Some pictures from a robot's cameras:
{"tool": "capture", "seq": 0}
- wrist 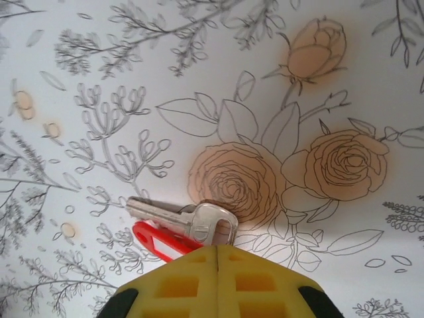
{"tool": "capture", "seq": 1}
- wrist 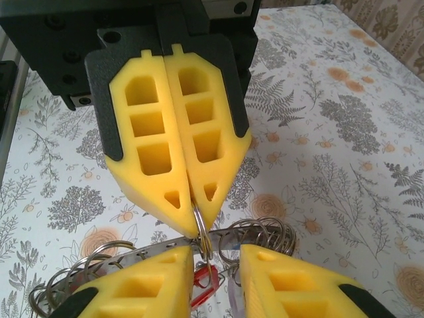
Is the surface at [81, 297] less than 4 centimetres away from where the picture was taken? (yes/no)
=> No.
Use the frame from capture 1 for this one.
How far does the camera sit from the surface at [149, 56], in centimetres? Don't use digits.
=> Nine centimetres.
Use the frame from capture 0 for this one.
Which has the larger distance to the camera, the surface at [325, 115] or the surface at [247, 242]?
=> The surface at [247, 242].
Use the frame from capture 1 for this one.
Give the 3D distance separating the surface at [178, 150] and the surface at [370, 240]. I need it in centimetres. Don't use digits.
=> Thirty centimetres.
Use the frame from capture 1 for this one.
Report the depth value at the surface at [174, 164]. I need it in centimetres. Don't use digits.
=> Nine centimetres.
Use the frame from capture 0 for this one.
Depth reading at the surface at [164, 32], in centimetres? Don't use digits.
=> Nine centimetres.
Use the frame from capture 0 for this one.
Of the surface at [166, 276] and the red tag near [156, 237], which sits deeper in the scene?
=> The red tag near [156, 237].
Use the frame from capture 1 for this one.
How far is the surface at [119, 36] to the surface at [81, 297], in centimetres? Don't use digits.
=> Nine centimetres.
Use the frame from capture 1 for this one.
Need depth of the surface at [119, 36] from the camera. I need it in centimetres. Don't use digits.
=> Ten centimetres.
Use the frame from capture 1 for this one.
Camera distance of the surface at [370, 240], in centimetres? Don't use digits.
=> Thirty centimetres.
